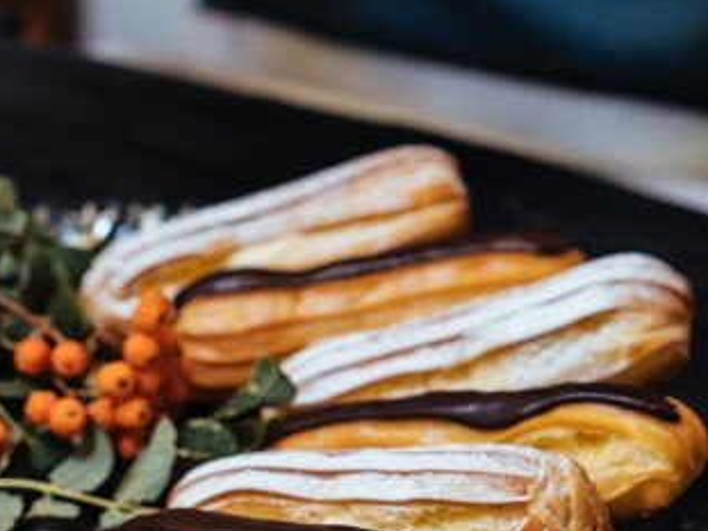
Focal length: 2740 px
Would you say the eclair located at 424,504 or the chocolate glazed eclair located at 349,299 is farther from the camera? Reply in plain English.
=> Between the eclair located at 424,504 and the chocolate glazed eclair located at 349,299, the one lying at greater depth is the chocolate glazed eclair.
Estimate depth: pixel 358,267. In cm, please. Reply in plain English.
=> The camera is separated from pixel 358,267 by 82.5 centimeters.
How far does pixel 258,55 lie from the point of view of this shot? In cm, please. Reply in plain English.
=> The distance from the camera to pixel 258,55 is 122.8 centimeters.
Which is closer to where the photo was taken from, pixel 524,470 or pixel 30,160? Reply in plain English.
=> Looking at pixel 524,470 and pixel 30,160, what sits nearer the lens is pixel 524,470.
